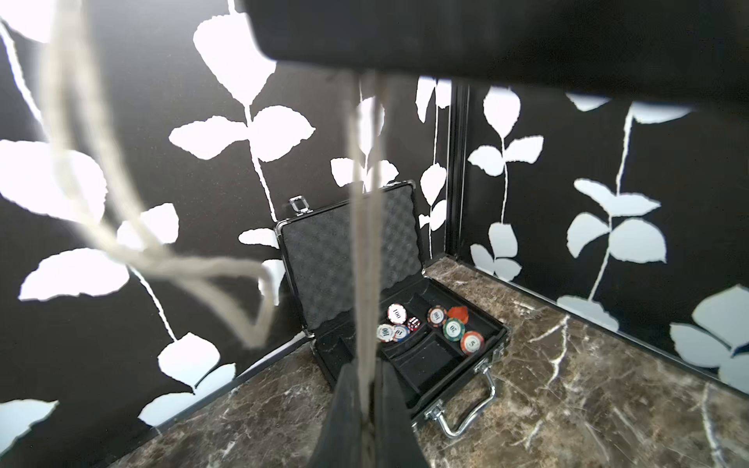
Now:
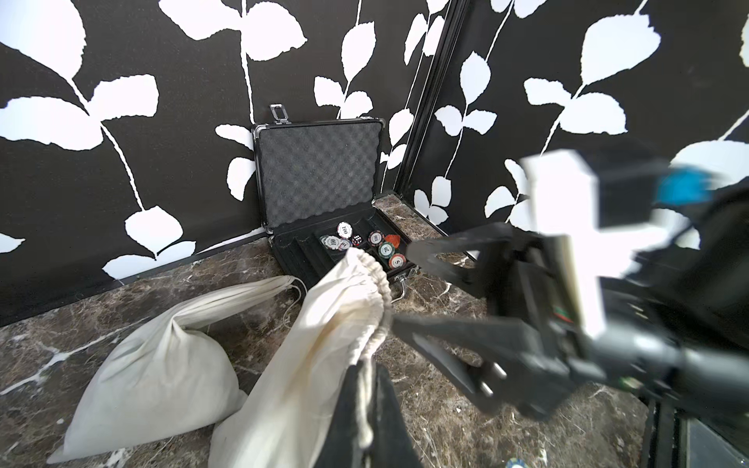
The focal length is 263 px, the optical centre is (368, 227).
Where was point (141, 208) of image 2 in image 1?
[172, 339]
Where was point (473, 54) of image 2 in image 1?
[492, 88]
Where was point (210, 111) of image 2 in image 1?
[231, 221]
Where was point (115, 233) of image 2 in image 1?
[149, 372]
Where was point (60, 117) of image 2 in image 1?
[87, 265]
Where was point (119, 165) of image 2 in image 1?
[147, 299]
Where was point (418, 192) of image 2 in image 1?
[474, 247]
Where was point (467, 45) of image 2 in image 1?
[482, 84]
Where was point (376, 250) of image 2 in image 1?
[440, 332]
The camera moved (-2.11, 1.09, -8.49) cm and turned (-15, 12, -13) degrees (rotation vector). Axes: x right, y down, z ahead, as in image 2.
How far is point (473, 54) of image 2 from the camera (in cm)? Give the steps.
In image 1: (492, 88)
Lens distortion: small, but non-square pixels can throw off triangulation
Estimated depth ~ 63.3 cm
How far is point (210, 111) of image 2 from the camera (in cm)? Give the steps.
In image 1: (231, 221)
Lens distortion: small, but non-square pixels can throw off triangulation
Estimated depth ~ 42.3 cm
